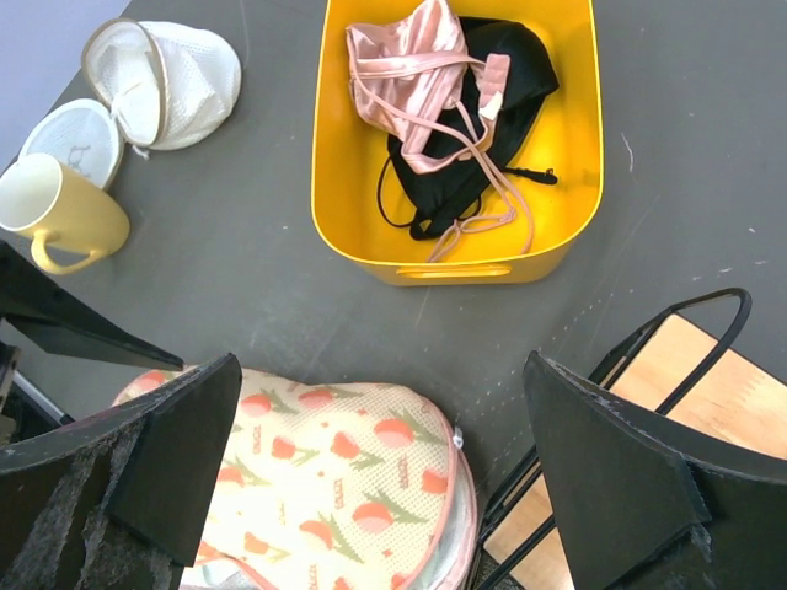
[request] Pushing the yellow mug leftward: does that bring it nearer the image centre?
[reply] No.
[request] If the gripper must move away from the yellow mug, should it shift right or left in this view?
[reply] Right.
